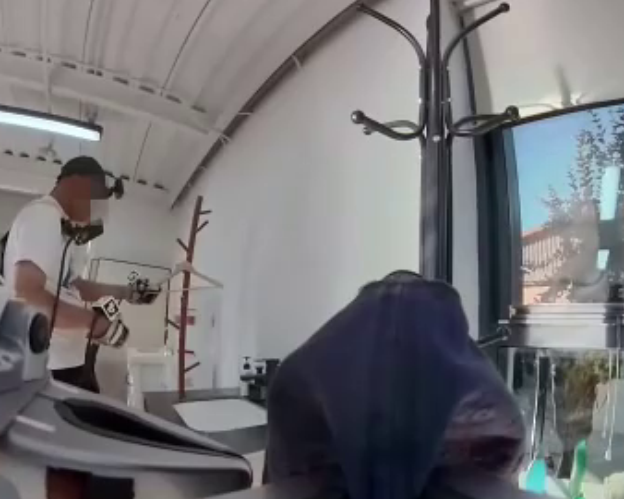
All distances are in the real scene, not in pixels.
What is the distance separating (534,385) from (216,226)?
85.26 inches

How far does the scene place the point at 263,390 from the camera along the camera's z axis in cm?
100.8

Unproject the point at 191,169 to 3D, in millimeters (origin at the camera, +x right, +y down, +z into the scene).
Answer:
(-1355, -922, 3255)

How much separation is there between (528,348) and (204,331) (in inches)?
69.91

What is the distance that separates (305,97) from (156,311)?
9.493 feet

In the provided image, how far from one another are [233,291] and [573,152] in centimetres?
166.0

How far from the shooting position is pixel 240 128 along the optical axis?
2419mm

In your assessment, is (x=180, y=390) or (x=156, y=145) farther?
(x=156, y=145)

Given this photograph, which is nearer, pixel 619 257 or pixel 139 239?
pixel 619 257

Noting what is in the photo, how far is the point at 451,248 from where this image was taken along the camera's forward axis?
37.1 cm

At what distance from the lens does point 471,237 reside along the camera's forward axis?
763 millimetres

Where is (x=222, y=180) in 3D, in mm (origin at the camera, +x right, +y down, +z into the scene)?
(-724, -566, 2375)

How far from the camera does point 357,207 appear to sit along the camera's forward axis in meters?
0.94

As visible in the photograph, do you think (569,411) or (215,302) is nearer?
(569,411)

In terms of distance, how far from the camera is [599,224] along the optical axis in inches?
21.72

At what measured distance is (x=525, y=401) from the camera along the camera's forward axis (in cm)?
63.2

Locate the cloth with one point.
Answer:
(386, 396)

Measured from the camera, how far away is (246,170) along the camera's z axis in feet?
6.43
